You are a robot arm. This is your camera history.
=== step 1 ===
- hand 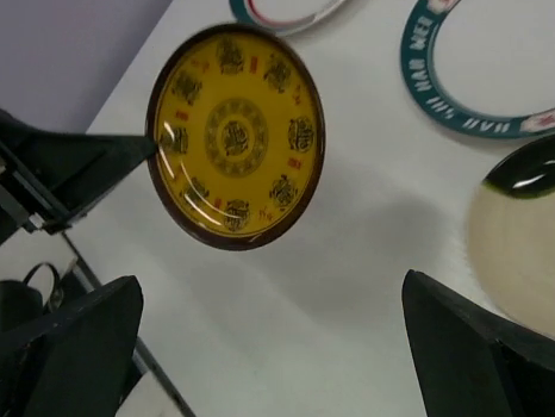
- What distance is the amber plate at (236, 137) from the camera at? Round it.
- roughly 34 centimeters
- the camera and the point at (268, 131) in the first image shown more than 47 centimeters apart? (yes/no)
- no
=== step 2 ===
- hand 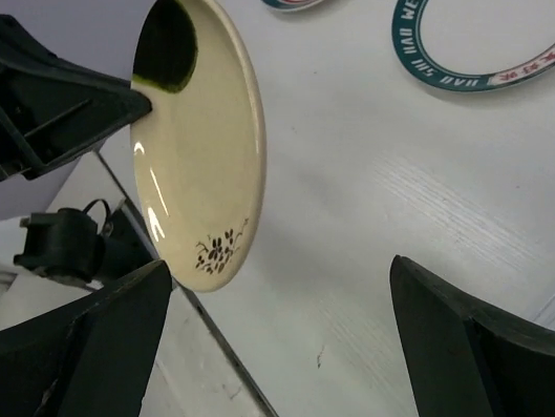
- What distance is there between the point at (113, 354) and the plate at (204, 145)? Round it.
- roughly 14 centimeters
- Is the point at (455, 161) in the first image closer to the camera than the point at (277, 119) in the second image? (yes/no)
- yes
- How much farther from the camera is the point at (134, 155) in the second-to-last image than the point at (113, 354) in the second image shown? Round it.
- 24 centimeters
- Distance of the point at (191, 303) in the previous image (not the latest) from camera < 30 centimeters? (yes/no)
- no
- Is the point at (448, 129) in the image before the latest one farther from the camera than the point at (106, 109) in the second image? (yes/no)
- yes
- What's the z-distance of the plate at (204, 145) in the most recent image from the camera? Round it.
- roughly 23 centimeters
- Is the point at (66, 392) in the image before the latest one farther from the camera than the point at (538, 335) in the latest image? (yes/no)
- yes
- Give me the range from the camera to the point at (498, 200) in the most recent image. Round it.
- roughly 35 centimeters
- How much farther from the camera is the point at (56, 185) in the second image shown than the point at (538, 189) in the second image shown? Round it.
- roughly 45 centimeters
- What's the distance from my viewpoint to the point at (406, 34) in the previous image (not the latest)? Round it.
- roughly 43 centimeters
